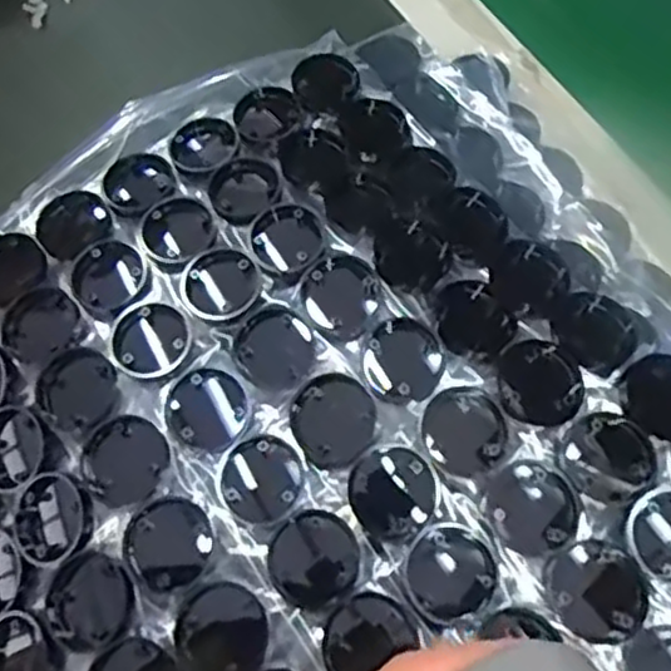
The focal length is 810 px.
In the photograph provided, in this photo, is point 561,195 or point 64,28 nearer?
point 561,195

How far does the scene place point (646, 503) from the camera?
0.288m

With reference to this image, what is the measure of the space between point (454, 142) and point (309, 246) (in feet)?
0.286

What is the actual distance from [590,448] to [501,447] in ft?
0.099

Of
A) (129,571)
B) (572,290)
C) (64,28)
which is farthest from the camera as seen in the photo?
(64,28)

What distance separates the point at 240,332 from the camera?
0.307m

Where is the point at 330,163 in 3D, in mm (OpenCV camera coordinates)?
(-2, -72, 333)

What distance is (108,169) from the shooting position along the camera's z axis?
337mm

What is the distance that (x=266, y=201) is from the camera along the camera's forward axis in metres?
0.322

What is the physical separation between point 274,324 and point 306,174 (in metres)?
0.066

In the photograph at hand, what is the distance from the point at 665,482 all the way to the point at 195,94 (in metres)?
0.241

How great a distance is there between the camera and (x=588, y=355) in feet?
0.989

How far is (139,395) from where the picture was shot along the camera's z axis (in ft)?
0.984

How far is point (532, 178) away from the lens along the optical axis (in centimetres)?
34.4

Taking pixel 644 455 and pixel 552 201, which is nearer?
pixel 644 455

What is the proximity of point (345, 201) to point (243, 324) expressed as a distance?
6.5 cm

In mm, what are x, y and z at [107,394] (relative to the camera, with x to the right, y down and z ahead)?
(-84, 21, 302)

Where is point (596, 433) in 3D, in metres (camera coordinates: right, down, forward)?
(0.090, 0.032, 0.294)

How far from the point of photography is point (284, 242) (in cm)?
31.5

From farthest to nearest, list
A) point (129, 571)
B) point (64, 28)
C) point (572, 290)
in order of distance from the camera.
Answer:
point (64, 28)
point (572, 290)
point (129, 571)

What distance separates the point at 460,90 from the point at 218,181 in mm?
121

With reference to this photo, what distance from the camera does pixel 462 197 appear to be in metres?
0.327

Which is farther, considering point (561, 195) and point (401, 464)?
point (561, 195)
